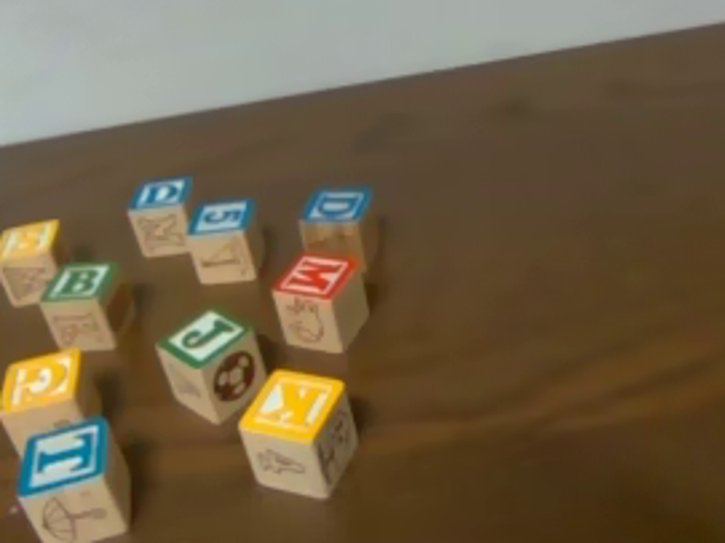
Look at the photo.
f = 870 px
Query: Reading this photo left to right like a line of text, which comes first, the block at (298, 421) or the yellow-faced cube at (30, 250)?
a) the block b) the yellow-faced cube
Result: b
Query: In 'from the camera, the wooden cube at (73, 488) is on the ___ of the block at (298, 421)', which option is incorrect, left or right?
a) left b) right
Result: b
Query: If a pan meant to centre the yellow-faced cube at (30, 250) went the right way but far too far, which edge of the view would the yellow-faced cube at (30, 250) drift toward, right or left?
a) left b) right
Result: b
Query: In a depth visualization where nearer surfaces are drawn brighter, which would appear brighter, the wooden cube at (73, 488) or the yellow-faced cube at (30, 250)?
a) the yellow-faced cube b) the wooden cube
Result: b
